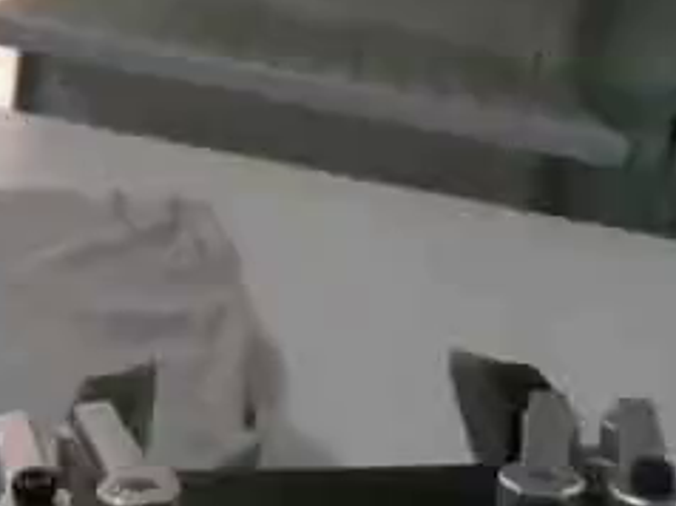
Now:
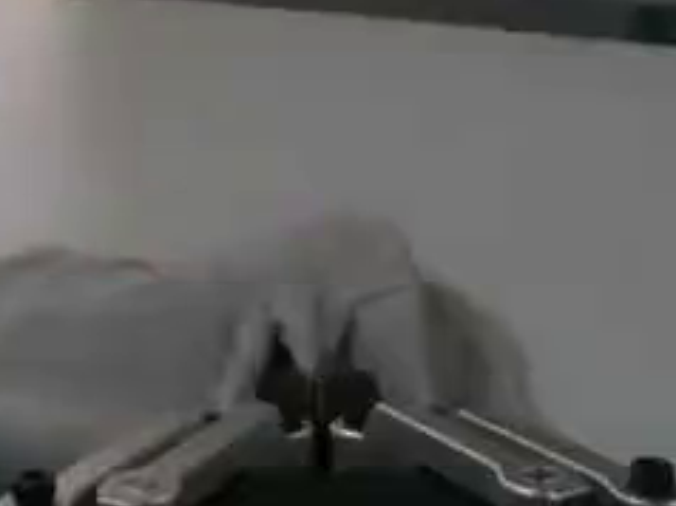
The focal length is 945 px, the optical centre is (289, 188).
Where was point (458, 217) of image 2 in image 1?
[308, 352]
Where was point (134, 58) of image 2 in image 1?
[64, 186]
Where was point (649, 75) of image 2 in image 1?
[502, 235]
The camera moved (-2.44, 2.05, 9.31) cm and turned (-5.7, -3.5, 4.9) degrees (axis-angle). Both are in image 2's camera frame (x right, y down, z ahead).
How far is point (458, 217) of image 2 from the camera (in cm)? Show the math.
In image 1: (308, 352)
Lens distortion: small
With the camera's turn undone = (308, 352) rotated by (5.7, 3.5, -4.9) degrees = (375, 252)
Shift in x = 375 - 458 = -83 px
Pixels from centre = 375 - 289 = 86 px
Depth = (focal length * move right - pixels from centre * move ahead) / shift = (945 * (-2.44) - 86 * 9.31) / (-83) = (-2305.8 - 800.66) / (-83) = -3106.46 / (-83) = 37.4 cm
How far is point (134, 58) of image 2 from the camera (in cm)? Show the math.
In image 1: (64, 186)
Lens distortion: small
With the camera's turn undone = (64, 186) rotated by (5.7, 3.5, -4.9) degrees = (120, 109)
Shift in y = 109 - 58 = 51 px
Pixels from centre = 109 - 188 = -79 px
Depth = (focal length * move down - pixels from centre * move ahead) / shift = (945 * 2.05 - (-79) * 9.31) / 51 = (1937.25 - (-735.49)) / 51 = 2672.74 / 51 = 52.4 cm
